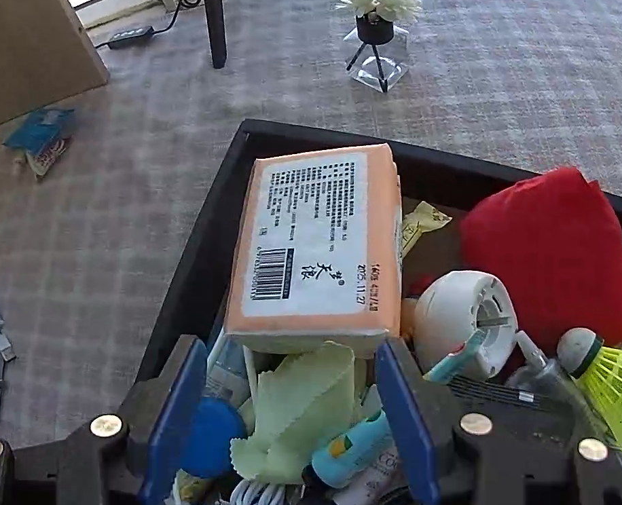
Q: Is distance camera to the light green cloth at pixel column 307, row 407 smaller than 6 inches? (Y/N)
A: N
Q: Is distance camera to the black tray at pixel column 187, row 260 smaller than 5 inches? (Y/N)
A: N
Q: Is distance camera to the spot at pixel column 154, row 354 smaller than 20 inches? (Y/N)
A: Y
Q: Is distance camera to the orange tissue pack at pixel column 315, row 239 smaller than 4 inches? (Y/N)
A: N
